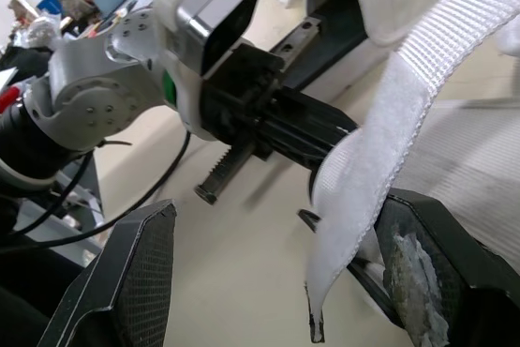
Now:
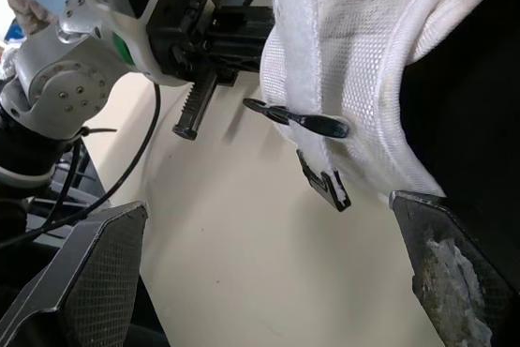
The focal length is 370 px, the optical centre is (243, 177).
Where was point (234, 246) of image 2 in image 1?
[230, 337]
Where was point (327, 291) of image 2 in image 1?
out of view
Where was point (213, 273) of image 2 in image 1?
out of view
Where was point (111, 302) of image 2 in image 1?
on the gripper
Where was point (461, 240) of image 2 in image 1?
on the gripper
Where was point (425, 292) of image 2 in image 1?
on the gripper
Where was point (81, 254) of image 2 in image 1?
on the gripper
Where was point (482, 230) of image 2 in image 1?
on the gripper
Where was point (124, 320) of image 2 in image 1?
on the gripper
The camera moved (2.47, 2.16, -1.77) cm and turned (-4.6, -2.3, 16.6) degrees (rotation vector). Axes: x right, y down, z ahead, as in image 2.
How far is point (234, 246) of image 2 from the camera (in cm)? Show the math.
In image 1: (230, 337)
Lens distortion: small
Corrected for the turn = (230, 337) rotated by (4.6, 2.3, -16.6) degrees = (286, 299)
Parallax in y = 299 - 246 = 53 px
Pixels from centre = 299 - 177 = 122 px
Depth = (focal length * move down - pixels from centre * move ahead) / parallax = (370 * 2.16 - 122 * (-1.77)) / 53 = (799.2 - (-215.94)) / 53 = 1015.14 / 53 = 19.2 cm
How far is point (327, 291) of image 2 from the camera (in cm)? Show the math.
In image 1: out of view, so can't triangulate
Estimated depth: about 14.2 cm
